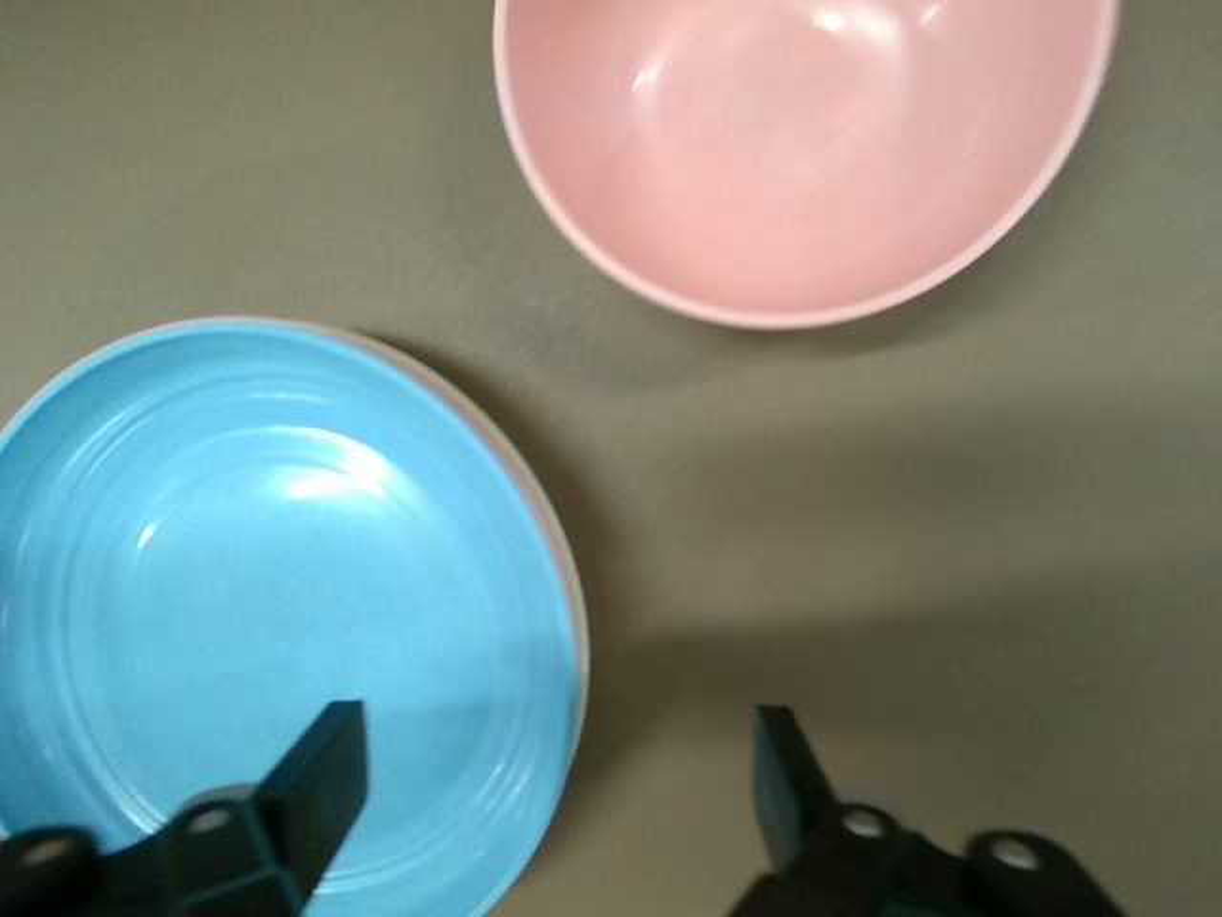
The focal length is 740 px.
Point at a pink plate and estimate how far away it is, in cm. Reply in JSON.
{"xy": [770, 163], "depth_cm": 21.2}
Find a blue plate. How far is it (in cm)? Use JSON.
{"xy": [264, 524], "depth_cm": 23.6}
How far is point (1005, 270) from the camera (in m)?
0.215
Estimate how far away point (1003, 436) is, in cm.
21.9
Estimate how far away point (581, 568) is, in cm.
24.1
